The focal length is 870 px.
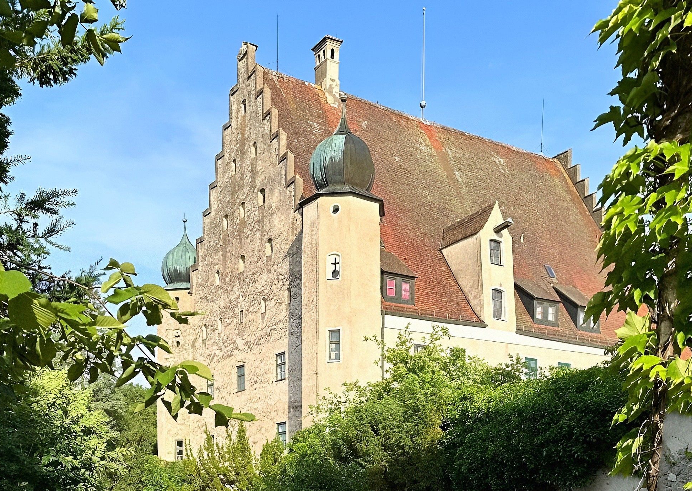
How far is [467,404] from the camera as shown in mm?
19170

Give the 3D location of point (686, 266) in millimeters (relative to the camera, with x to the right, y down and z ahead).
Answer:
(1646, 99, 4225)

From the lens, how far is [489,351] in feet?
92.2

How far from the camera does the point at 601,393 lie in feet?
51.9

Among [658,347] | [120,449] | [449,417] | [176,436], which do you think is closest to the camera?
[658,347]

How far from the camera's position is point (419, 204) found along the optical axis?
31177 millimetres

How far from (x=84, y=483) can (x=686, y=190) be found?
18479mm

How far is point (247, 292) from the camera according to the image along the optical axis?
30306 millimetres

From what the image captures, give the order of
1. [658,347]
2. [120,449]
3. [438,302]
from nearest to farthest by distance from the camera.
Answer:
[658,347] < [120,449] < [438,302]

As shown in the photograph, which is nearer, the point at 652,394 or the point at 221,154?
the point at 652,394

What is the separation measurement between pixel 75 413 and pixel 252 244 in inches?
410

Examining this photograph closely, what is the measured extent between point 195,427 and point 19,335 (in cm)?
2909

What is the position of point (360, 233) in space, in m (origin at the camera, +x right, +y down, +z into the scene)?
(0.41, -0.35, 25.56)

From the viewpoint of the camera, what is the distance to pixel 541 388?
17.4 m

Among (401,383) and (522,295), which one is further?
(522,295)

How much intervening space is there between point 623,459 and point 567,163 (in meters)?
37.6

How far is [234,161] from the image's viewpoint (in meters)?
32.5

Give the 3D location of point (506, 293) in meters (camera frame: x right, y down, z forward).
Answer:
(5.27, 1.58, 28.74)

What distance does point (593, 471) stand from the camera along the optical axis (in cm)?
1578

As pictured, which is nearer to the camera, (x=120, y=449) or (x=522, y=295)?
(x=120, y=449)

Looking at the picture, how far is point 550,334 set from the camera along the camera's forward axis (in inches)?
1179

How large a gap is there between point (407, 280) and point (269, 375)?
5.44m

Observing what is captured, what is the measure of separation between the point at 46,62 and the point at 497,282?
19400mm
